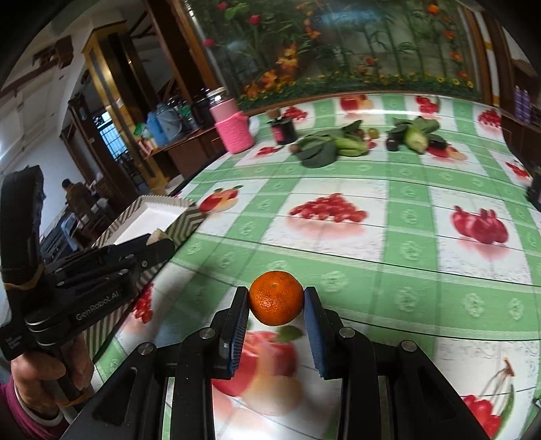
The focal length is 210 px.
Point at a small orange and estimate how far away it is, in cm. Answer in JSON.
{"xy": [277, 295], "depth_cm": 10.9}
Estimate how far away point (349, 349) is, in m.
0.07
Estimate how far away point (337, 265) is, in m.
0.19
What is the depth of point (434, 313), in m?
0.12
